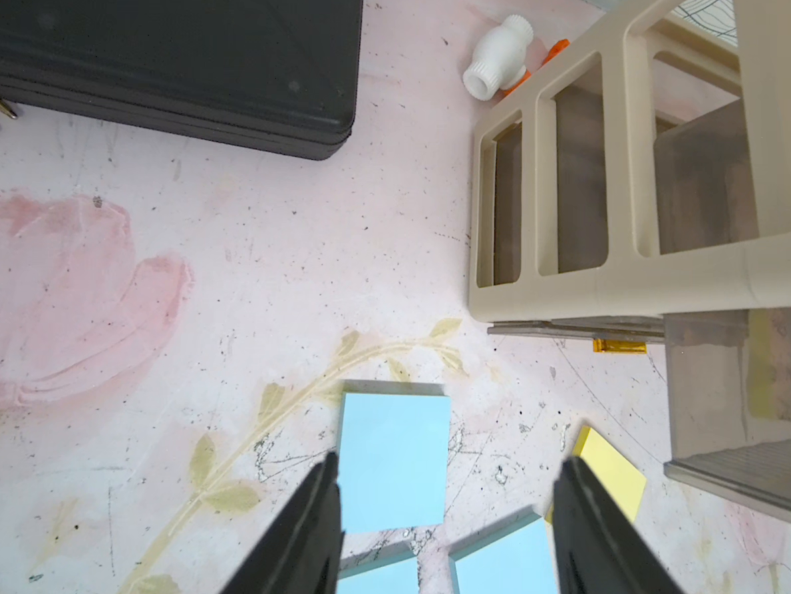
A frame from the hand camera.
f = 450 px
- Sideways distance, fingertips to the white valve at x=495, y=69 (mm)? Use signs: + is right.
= +38
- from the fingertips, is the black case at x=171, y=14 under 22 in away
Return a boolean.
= True
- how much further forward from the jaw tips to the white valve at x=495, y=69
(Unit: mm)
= 326
